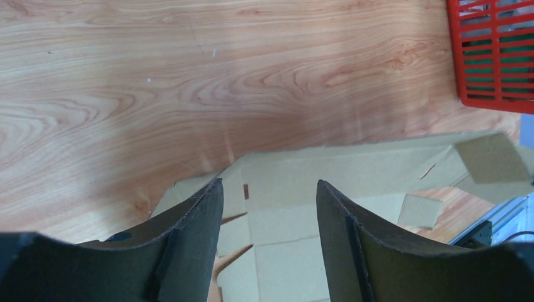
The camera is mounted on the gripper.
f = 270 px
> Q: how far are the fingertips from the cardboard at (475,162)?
21.8 cm.
